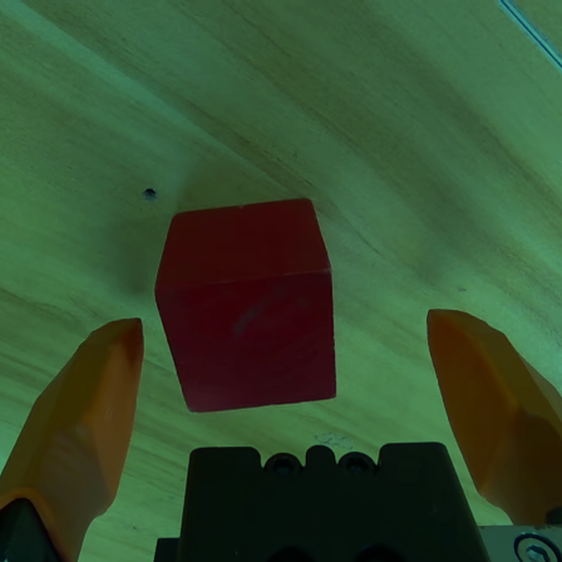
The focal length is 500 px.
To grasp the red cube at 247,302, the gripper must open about 3.9 centimeters.
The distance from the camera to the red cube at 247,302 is 11.0 centimeters.
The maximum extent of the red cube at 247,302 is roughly 5.5 centimeters.
